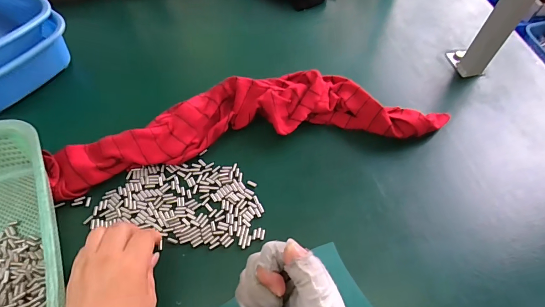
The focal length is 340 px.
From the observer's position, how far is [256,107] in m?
0.50

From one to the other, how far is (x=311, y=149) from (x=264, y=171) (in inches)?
3.14

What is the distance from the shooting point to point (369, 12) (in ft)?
2.44

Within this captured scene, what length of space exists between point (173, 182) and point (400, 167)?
1.037 feet

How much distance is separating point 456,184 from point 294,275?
310mm

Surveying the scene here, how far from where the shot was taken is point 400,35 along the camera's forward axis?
638mm

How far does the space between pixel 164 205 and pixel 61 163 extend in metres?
0.15

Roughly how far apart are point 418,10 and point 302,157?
42.1cm

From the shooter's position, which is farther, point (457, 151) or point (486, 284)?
point (457, 151)

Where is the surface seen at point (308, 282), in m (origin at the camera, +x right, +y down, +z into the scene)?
(0.028, 0.101, 0.267)

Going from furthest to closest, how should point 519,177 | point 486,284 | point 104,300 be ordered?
point 519,177, point 486,284, point 104,300

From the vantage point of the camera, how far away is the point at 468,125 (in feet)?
1.73

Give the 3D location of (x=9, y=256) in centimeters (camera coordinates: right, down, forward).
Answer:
(-30.1, 11.8, 38.9)

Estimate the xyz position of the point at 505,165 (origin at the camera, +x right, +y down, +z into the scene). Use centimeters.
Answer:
(33.6, 1.8, 49.2)

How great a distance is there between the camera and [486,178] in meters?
0.48

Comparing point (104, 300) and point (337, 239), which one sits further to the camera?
point (337, 239)

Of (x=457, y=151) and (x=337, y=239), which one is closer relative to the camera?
(x=337, y=239)

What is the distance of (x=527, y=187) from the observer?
1.534ft

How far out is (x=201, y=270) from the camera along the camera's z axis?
402 mm

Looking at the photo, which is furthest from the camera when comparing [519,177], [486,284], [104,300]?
[519,177]

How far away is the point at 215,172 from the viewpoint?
1.549ft

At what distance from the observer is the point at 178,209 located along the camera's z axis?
44.2cm

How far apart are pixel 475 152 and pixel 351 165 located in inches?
7.28
